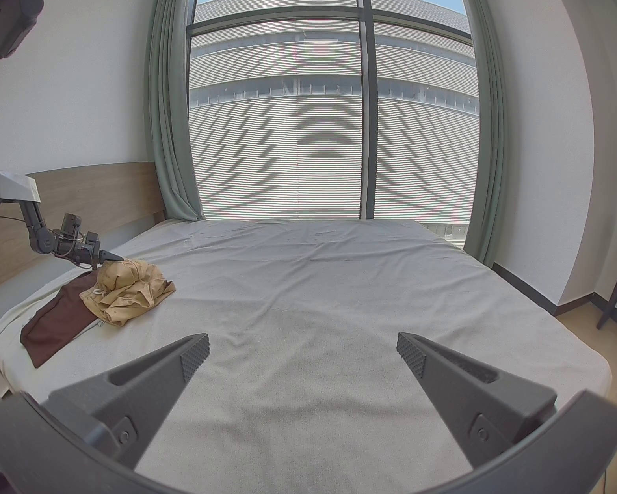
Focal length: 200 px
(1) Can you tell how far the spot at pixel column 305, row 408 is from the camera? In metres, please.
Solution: approximately 0.291 metres
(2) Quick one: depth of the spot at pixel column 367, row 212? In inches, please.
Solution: approximately 57.2 inches
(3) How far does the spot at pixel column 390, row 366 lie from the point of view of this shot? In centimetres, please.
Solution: approximately 35.8 centimetres
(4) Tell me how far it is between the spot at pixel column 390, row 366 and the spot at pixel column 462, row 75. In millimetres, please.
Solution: approximately 2064 millimetres
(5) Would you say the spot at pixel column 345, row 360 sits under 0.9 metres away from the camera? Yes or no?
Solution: yes
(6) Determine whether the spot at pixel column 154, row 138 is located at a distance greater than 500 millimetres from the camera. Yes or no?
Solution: yes
